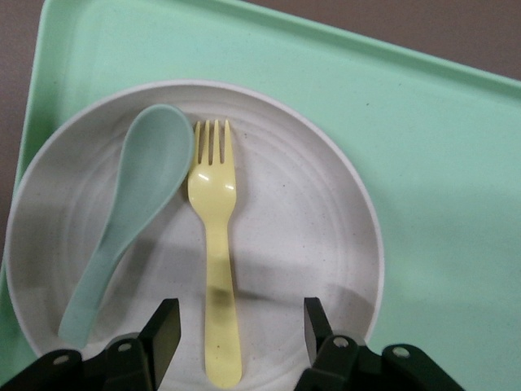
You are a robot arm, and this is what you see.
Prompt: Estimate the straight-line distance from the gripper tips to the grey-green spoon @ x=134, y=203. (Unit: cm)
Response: 8.2 cm

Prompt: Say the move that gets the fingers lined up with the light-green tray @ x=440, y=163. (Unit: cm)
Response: right by 11.3 cm / up by 7.7 cm

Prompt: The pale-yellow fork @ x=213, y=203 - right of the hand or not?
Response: no

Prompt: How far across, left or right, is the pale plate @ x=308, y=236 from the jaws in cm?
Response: right by 3.9 cm

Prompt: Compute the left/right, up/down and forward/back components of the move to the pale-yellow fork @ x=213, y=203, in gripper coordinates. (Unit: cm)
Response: left by 1.6 cm / up by 5.5 cm / forward by 1.5 cm

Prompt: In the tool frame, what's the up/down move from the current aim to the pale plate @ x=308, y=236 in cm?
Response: up by 3.3 cm

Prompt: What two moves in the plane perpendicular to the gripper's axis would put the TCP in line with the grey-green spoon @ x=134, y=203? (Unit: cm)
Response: left by 5.9 cm / up by 5.5 cm

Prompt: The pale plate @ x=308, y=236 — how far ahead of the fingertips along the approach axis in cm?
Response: 2.7 cm

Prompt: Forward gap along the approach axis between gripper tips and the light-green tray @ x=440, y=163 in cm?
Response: 2.5 cm

